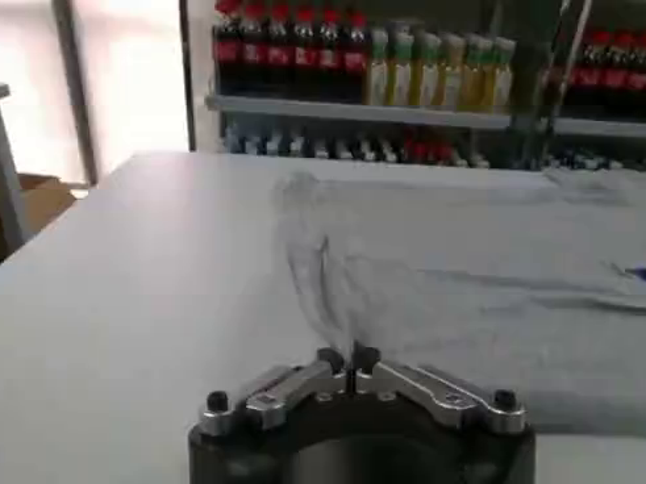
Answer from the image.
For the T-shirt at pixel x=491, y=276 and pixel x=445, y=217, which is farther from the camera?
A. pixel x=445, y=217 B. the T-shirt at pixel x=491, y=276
A. pixel x=445, y=217
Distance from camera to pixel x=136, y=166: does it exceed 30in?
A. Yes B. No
B. No
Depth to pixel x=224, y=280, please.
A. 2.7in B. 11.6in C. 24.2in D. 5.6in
B. 11.6in
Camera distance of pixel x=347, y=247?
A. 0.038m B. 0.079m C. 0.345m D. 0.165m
C. 0.345m
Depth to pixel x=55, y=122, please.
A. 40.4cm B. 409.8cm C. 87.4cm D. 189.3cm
D. 189.3cm
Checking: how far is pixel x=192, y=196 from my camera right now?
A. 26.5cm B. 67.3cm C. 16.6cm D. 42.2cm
D. 42.2cm
